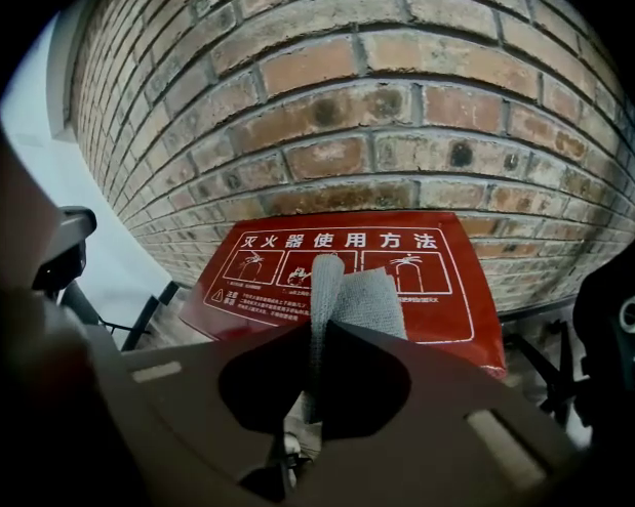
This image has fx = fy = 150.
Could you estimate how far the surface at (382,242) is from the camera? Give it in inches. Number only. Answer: 6.4
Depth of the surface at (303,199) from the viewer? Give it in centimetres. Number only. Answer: 23.8
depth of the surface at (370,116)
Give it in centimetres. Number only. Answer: 13.2
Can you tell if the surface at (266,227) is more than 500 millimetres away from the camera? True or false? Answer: False.
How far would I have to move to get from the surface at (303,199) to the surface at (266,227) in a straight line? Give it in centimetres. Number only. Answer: 7.4
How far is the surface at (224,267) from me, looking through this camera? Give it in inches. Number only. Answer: 8.0
